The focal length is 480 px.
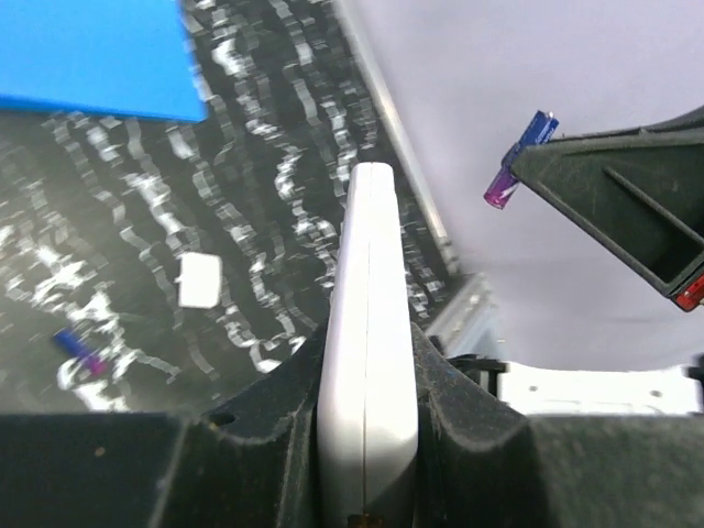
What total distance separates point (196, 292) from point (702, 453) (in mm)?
455

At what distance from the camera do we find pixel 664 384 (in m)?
0.46

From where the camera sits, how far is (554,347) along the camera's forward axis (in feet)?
2.67

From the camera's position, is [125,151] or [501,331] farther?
[501,331]

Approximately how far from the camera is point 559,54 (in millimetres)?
608

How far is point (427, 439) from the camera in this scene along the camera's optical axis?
0.08 metres

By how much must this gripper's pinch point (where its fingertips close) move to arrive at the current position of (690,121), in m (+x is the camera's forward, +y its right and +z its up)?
(0.041, 0.136, 0.079)

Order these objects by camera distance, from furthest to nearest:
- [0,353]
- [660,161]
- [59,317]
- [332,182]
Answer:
1. [332,182]
2. [59,317]
3. [0,353]
4. [660,161]

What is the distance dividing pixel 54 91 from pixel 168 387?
258 millimetres

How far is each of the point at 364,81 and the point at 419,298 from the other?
33.3 centimetres

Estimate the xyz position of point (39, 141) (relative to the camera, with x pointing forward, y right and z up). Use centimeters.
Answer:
(38.5, -24.5, 9.6)

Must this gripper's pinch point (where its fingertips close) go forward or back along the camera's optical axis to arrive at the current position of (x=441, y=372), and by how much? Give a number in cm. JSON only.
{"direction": "back", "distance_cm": 5.3}

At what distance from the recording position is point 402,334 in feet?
0.30

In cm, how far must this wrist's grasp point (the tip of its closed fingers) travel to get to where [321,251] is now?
43.7

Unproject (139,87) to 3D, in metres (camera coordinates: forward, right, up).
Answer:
(0.445, -0.194, 0.162)

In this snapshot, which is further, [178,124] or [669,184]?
[178,124]

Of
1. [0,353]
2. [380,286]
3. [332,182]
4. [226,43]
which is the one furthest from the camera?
[332,182]

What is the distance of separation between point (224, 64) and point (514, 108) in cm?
40.1

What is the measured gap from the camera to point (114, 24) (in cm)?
43.9

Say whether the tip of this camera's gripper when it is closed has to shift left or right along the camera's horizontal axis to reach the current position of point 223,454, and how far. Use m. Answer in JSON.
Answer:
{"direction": "left", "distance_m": 0.018}

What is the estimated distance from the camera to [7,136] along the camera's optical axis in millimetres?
370

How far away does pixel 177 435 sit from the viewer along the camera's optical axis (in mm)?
39

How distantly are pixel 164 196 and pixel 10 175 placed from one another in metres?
0.12

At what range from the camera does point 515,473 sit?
4.0 centimetres

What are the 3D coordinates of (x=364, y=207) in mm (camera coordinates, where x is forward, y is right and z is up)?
(143, 4, 17)

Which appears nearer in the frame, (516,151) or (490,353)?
(516,151)
